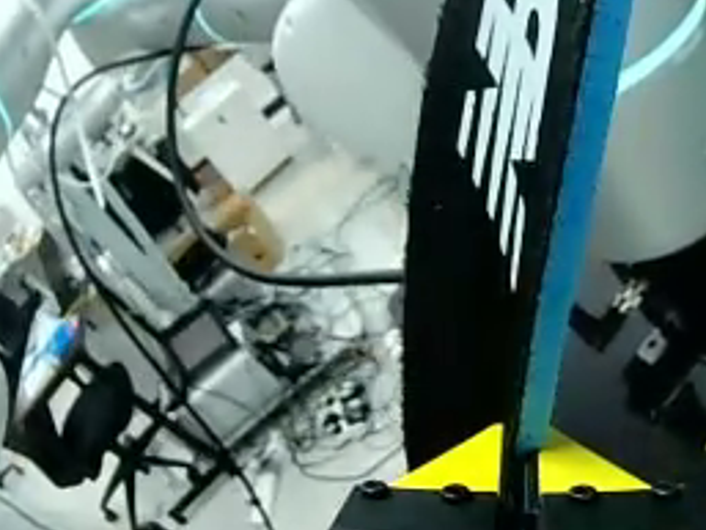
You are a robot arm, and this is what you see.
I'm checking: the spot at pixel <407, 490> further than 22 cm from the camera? No.
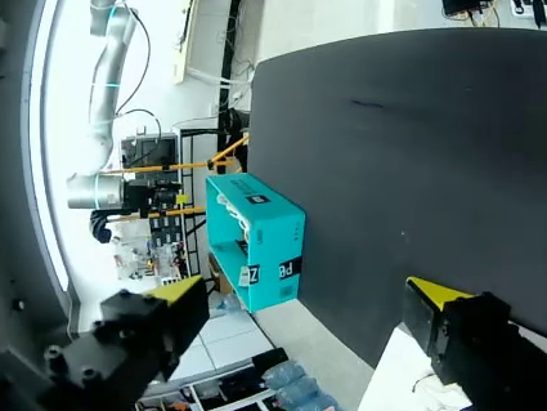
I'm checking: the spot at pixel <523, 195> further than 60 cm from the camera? No.
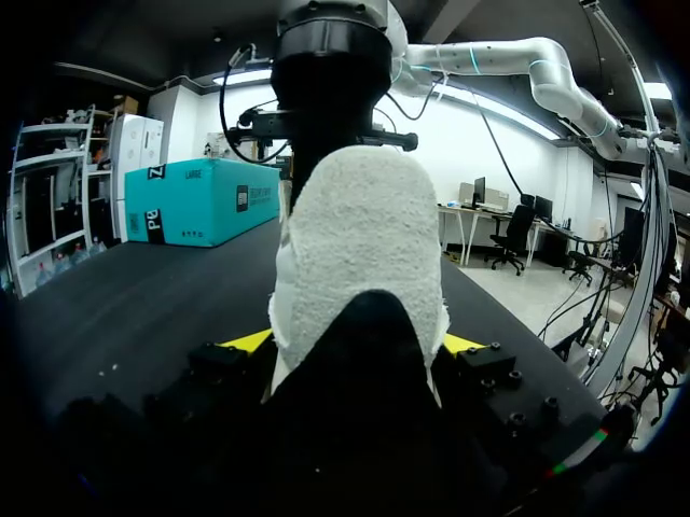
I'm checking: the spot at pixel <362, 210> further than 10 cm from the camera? No.
